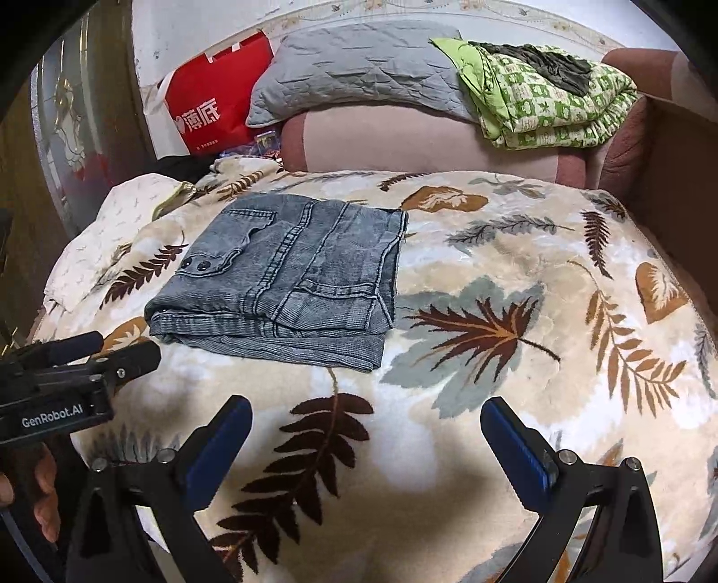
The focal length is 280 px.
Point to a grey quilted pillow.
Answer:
(359, 67)

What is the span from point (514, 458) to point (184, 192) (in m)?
0.757

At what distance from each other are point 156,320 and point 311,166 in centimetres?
56.9

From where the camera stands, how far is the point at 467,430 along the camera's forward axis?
15.1 centimetres

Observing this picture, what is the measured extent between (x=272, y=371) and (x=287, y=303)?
5.2 centimetres

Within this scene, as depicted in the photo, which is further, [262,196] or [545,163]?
[545,163]

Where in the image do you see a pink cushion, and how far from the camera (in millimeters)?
[425, 138], 511 millimeters

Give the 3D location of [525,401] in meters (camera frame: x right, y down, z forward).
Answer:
(0.108, 0.057, 0.155)

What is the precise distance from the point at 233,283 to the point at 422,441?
0.185m

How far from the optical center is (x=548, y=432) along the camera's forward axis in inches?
5.30

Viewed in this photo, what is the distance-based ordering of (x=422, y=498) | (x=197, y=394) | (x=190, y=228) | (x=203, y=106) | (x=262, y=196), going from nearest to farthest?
1. (x=422, y=498)
2. (x=197, y=394)
3. (x=262, y=196)
4. (x=190, y=228)
5. (x=203, y=106)

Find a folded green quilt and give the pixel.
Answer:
(552, 107)

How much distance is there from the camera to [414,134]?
51.4 centimetres

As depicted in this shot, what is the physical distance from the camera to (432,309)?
0.740 ft

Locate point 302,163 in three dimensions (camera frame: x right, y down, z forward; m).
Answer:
(-0.157, -0.390, 0.618)

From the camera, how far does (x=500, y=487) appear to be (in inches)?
4.75

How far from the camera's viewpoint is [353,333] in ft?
0.622

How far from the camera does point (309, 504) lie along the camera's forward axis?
12.7 cm

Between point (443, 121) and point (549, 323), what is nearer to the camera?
point (549, 323)

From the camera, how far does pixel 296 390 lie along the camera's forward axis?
182mm
